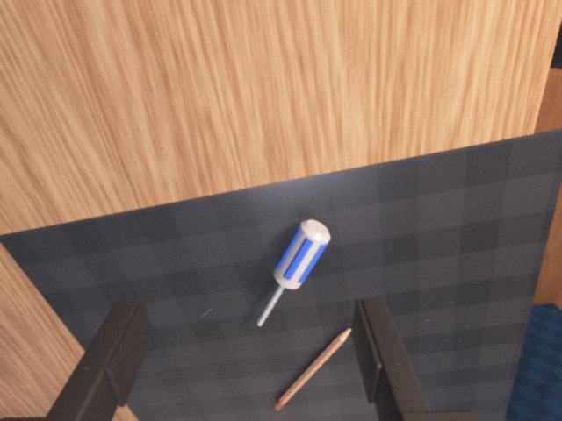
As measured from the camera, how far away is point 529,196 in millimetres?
207

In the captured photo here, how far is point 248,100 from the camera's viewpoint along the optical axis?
0.179m

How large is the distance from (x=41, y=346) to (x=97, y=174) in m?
0.191

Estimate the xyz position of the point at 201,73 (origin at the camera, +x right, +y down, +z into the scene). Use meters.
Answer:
(-0.043, -0.074, 0.173)

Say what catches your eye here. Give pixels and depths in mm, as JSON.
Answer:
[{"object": "screwdriver", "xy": [298, 260], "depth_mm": 205}, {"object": "pencil", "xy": [312, 368], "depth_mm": 286}]

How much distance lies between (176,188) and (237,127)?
5.7 cm

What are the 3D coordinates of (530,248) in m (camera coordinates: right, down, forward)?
(0.177, 0.027, 0.227)

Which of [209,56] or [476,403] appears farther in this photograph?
[476,403]

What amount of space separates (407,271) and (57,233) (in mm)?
251

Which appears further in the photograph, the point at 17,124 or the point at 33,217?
the point at 33,217

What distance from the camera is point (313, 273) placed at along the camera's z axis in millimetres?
239

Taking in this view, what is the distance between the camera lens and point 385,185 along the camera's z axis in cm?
20.4

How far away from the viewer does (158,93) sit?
0.583 ft

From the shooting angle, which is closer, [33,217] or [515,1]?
[515,1]

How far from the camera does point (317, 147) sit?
19.3 centimetres

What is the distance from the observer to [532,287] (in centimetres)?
24.5

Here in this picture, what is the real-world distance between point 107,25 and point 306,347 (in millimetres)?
268

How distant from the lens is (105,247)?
0.751ft
